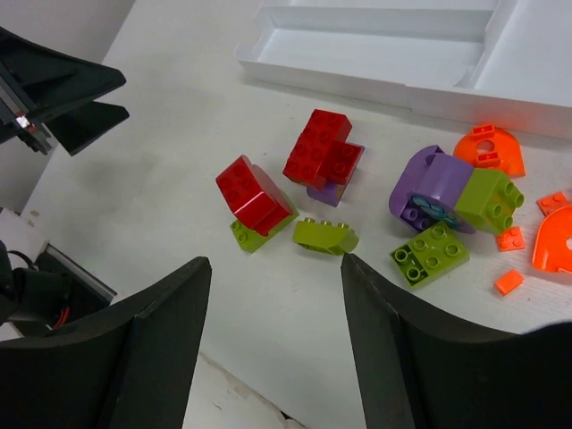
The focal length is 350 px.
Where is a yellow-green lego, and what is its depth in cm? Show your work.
Position in the image: (487, 203)
Opposite edges: (476, 228), (505, 173)
Size in the image = √((505 - 476)² + (228 - 173)²) = 62 px
Actual size ≈ 3.8 cm
Distance = focal length · actual size / size in the image = 350 · 3.8 / 62 = 21.5 cm
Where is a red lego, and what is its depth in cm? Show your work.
Position in the image: (310, 163)
Opposite edges: (301, 184), (334, 112)
Size in the image = √((334 - 301)² + (184 - 112)²) = 79 px
Actual size ≈ 6.4 cm
Distance = focal length · actual size / size in the image = 350 · 6.4 / 79 = 28.4 cm
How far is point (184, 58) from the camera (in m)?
0.524
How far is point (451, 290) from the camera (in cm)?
26.1
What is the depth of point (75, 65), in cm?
29.2
